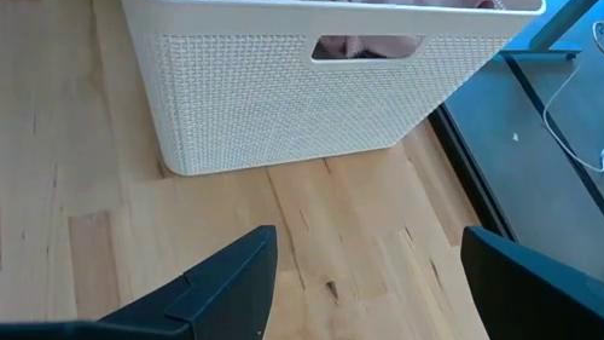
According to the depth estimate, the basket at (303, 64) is 26.3 centimetres from the camera.
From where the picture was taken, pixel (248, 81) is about 26.7 centimetres away.
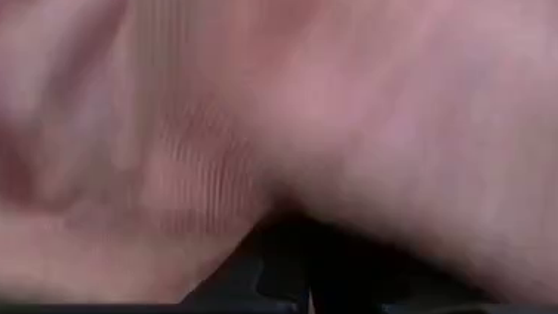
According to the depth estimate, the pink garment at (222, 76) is 8.8 centimetres from the camera.
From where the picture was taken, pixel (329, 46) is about 8.9 centimetres away.
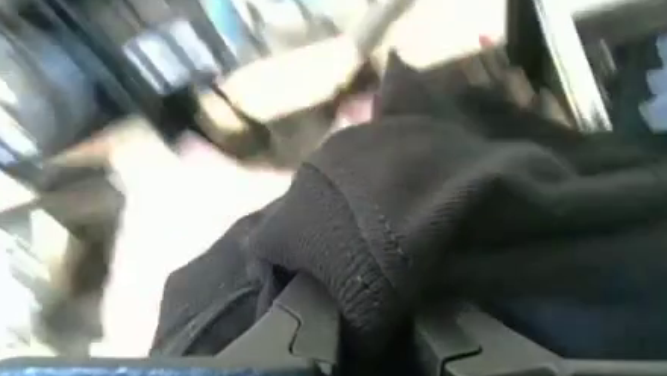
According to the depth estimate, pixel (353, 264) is 7.9 centimetres from the camera.
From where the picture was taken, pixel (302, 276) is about 8.6 centimetres away.
